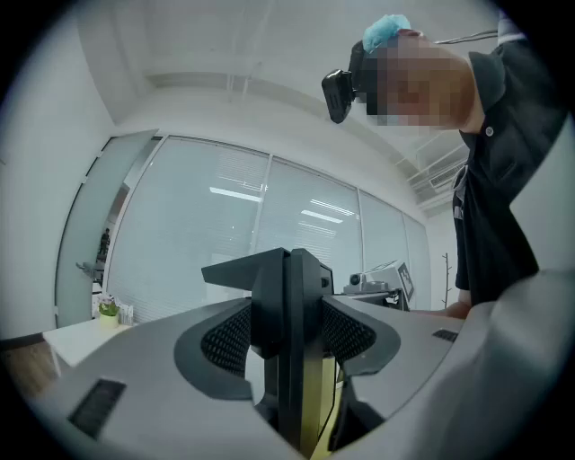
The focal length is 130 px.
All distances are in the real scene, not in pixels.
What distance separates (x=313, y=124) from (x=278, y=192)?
4.160ft

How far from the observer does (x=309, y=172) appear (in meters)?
1.289

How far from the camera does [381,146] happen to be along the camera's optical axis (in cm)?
179.8

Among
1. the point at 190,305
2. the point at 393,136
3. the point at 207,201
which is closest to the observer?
the point at 190,305

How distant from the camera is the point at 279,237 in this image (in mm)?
1017

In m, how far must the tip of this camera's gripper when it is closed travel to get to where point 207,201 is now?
1.045

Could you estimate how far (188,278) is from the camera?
0.757 metres

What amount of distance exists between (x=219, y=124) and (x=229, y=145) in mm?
340

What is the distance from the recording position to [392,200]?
167.6 centimetres

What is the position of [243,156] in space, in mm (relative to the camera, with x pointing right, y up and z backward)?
(-396, 664, -1107)

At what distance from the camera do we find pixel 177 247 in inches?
30.56

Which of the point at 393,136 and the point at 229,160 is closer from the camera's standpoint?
the point at 229,160

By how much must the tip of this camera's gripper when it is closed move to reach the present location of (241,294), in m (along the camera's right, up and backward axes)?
(-0.320, -0.378, -0.724)

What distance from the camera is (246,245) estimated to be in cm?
92.9

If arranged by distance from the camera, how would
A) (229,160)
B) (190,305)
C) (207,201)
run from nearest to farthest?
(190,305), (207,201), (229,160)

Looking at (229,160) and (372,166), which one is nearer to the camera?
(229,160)

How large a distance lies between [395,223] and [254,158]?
1.939 metres

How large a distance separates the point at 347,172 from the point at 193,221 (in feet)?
5.339

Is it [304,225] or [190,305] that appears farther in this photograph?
[304,225]

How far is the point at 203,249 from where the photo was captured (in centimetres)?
83.4

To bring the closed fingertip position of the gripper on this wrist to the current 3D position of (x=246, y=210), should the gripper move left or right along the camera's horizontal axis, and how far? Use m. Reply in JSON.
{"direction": "left", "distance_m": 0.319}

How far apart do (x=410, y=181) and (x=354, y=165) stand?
1.672 metres

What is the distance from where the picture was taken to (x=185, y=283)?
29.22 inches

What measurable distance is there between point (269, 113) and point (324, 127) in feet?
2.585

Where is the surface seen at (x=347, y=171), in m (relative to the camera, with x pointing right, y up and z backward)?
(0.712, 0.708, -1.475)

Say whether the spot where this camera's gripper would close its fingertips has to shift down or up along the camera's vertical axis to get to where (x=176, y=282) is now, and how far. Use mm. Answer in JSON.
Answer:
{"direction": "down", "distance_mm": 298}

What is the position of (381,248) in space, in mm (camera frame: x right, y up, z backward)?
(1065, -210, -1361)
